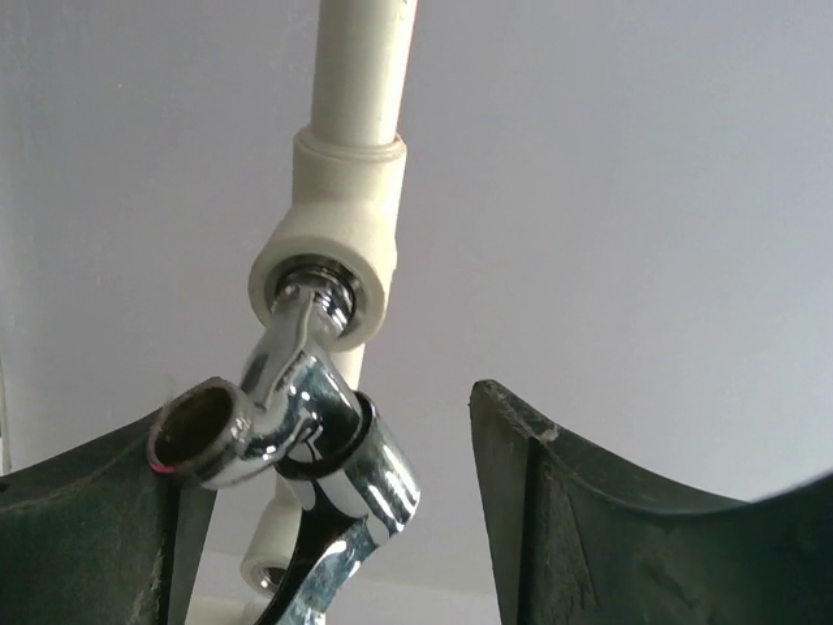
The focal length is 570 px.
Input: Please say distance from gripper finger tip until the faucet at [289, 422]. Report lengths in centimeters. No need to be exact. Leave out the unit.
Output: 4
